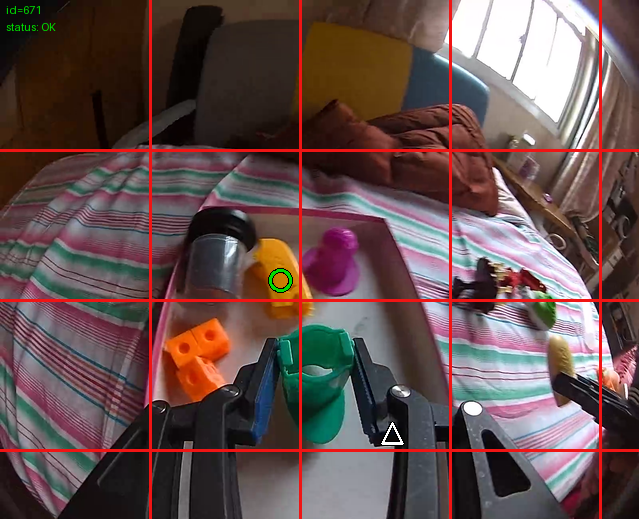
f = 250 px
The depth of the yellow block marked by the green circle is 17.9 cm.
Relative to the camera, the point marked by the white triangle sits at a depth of 6.2 cm.
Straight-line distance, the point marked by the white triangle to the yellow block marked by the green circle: 13.5 cm.
